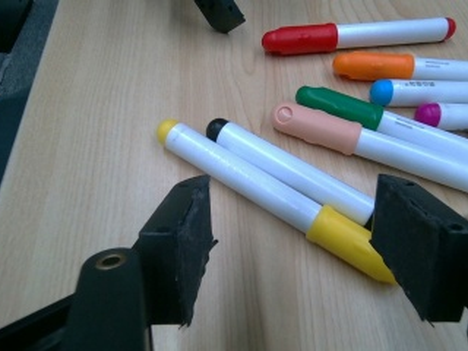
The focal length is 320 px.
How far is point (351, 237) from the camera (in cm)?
13.3
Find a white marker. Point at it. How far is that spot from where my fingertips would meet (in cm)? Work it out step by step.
Where the fingertips would meet: pixel (290, 194), depth ≈ 11.2 cm
White marker: pixel (325, 189), depth ≈ 14.5 cm
Ahead = object depth - fingertip depth = 14.5 - 11.2 = 3.3 cm
Right of the fingertips ≈ 1.8 cm
Down from the fingertips ≈ 0.0 cm
Straight-line distance = √(ahead² + right² + down²) = √(3.3² + 1.8² + 0.0²) = 3.8 cm
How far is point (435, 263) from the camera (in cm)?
7.0
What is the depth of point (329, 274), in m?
0.140
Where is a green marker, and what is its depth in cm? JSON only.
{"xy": [344, 106], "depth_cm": 16.9}
